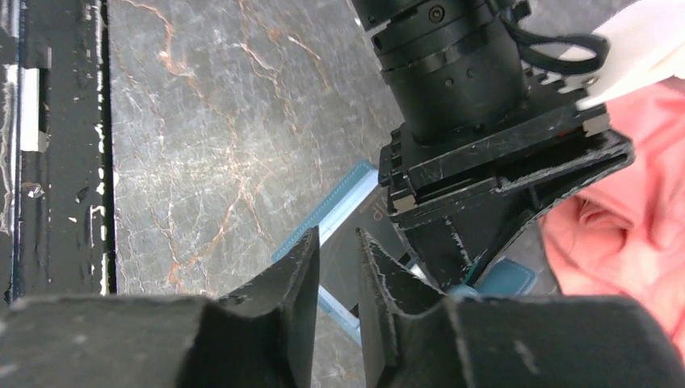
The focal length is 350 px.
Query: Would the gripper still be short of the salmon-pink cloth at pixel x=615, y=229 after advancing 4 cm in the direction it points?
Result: yes
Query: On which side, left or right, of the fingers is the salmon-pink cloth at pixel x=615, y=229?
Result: right
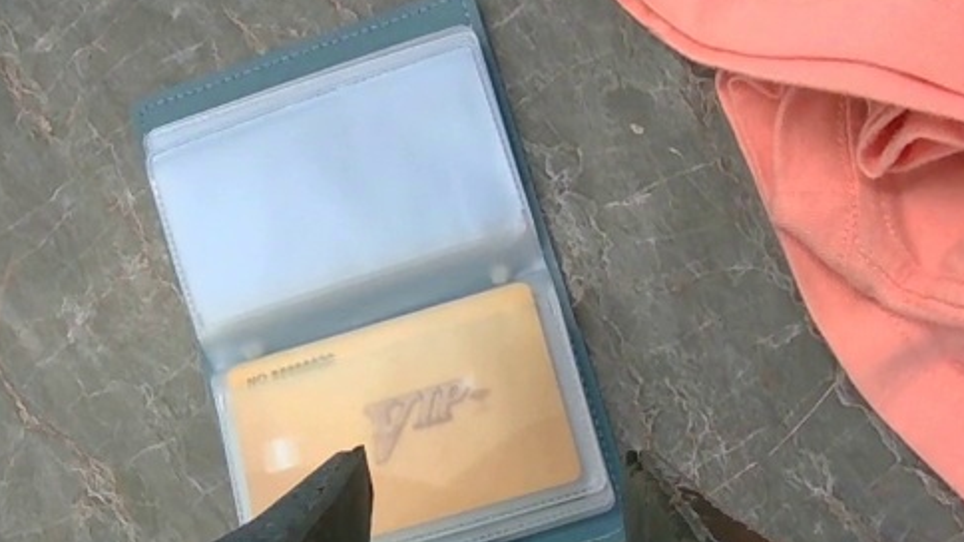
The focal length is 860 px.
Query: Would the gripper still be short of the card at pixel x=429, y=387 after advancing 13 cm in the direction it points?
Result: no
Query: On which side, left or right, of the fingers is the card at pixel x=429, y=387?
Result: left
